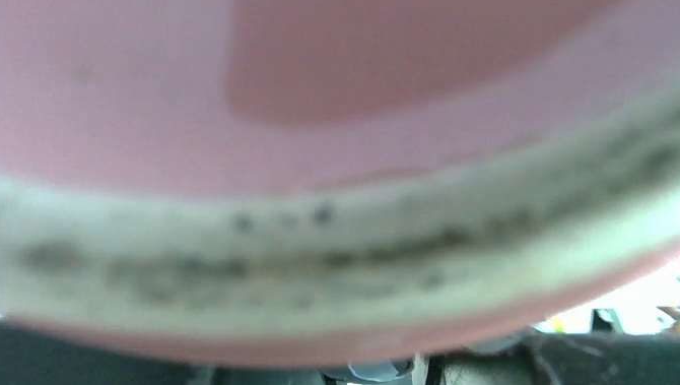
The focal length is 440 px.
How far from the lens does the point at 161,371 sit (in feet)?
0.112

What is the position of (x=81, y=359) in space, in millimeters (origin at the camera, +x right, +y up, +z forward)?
(-19, -12, 34)

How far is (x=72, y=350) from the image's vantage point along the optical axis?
35 mm

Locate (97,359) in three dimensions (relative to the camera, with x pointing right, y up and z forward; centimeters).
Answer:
(-1.8, -1.2, 3.4)

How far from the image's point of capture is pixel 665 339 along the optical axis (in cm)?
3.1

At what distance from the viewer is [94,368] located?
34 millimetres

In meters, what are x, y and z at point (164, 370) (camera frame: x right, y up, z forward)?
(-0.013, -0.013, 0.035)

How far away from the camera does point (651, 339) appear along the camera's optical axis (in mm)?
31

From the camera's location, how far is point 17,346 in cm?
3.5

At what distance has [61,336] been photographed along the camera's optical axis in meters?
0.036

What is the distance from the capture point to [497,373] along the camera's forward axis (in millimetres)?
45

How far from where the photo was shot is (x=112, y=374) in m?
0.033
